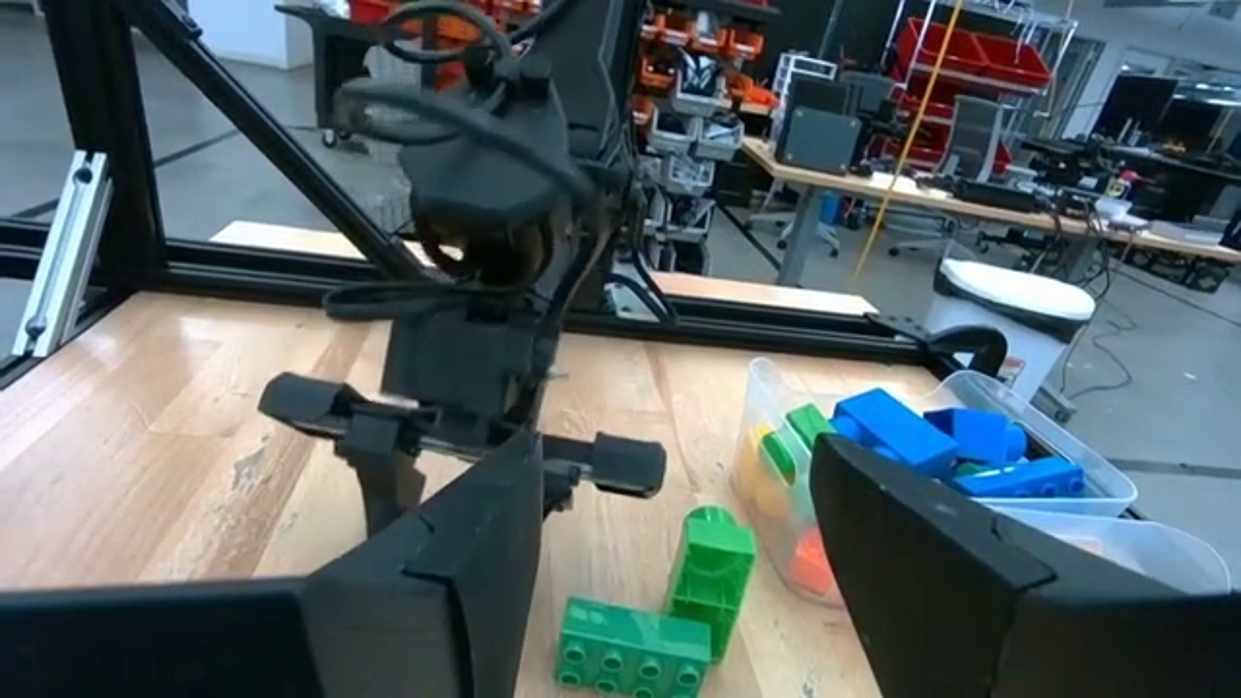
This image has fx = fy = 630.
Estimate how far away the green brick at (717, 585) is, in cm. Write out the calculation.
True span ≈ 3.3 cm
Edge pixels: (673, 572), (744, 593)
Apparent span = sqrt((744 - 673)^2 + (593 - 572)^2) = 74 px
Distance = focal length * true span / apparent span = 630 * 3.3 / 74 = 28.1 cm
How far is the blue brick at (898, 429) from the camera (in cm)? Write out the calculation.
True span ≈ 6.4 cm
Edge pixels: (840, 402), (954, 456)
Apparent span = sqrt((954 - 840)^2 + (456 - 402)^2) = 126 px
Distance = focal length * true span / apparent span = 630 * 6.4 / 126 = 32.0 cm
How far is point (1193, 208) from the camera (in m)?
4.233
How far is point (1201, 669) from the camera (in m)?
0.043
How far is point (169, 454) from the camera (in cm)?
34.6
